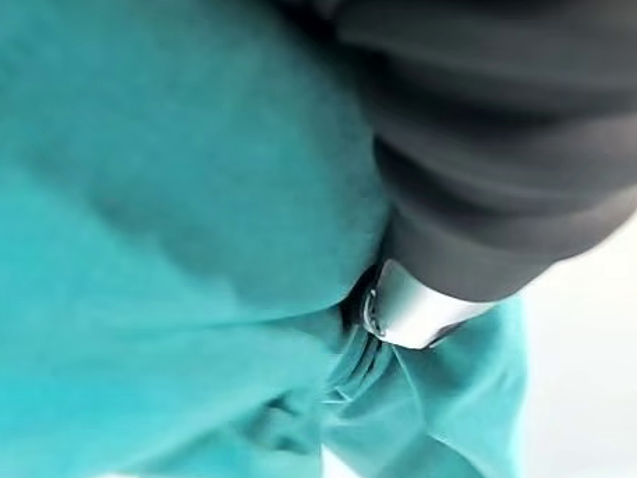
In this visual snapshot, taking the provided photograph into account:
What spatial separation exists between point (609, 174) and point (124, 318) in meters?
0.091

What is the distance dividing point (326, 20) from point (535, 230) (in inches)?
2.17

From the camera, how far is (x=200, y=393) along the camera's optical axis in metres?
0.100

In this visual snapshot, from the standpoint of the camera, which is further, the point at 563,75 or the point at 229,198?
the point at 229,198

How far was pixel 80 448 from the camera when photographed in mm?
93

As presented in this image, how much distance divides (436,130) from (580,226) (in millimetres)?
37

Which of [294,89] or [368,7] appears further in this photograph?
[294,89]

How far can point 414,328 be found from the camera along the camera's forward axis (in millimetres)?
104

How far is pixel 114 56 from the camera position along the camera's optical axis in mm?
74

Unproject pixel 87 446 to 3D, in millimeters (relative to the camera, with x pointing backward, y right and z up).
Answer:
(-93, -53, -47)

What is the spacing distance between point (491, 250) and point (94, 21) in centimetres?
8.2

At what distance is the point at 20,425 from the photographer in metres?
0.085

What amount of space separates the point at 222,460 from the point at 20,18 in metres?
0.122

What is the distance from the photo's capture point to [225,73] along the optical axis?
0.082 m

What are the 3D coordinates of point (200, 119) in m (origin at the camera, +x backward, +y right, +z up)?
(-0.083, -0.022, 0.022)

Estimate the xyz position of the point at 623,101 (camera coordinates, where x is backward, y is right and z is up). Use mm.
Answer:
(-65, 42, 19)

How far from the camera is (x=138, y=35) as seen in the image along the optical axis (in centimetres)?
7.4

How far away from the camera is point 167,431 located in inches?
3.94

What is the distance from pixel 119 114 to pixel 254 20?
0.094 ft

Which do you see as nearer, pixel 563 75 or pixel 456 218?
pixel 563 75

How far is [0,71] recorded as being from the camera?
6.7 centimetres
